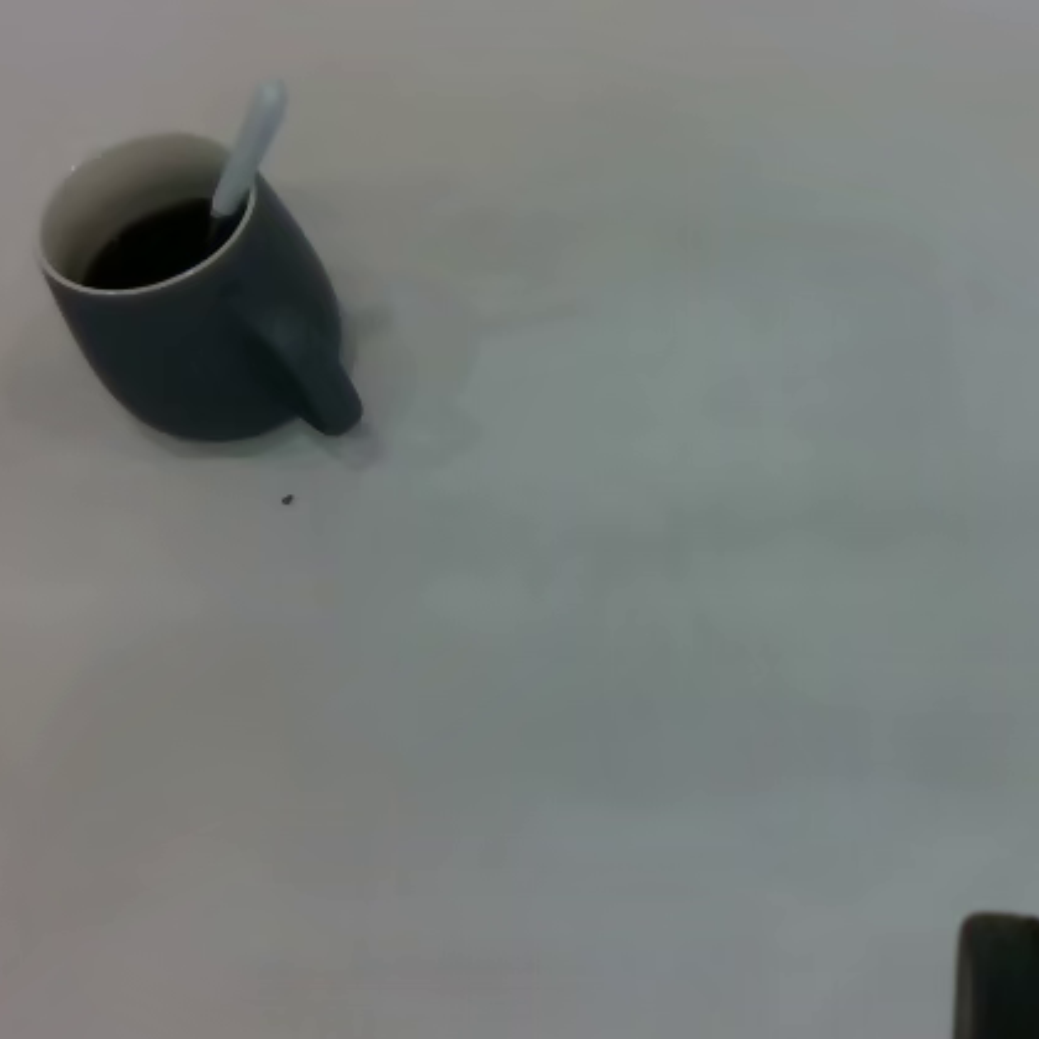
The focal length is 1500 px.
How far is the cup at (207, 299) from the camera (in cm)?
56.0
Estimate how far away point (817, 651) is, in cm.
53.9
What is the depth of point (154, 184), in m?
0.60
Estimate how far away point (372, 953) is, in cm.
49.5
